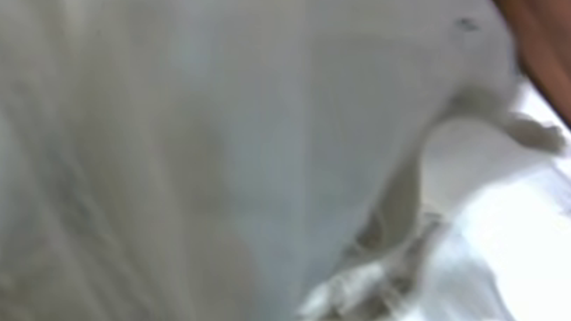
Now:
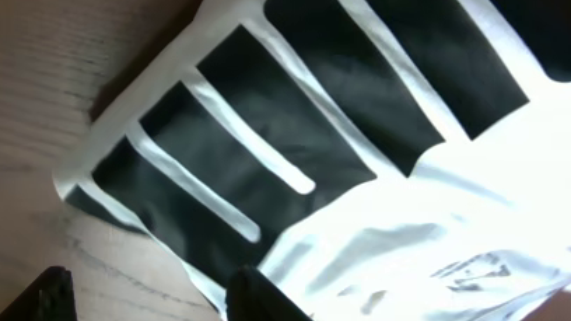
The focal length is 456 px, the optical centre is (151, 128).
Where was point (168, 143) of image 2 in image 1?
out of view
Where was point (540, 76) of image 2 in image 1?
out of view
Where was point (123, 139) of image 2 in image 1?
out of view
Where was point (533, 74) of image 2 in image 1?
out of view
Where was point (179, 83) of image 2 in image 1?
out of view
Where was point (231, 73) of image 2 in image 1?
out of view
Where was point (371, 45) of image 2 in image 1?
out of view
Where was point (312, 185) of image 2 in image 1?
out of view
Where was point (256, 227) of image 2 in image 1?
out of view
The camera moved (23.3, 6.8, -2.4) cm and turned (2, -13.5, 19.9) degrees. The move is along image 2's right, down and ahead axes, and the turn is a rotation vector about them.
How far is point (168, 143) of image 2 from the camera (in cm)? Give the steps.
Match in image 1: out of view, so can't triangulate
Depth by eye: about 16.3 cm
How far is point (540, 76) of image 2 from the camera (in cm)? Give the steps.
Match in image 1: out of view, so can't triangulate
Depth by eye: about 14.4 cm
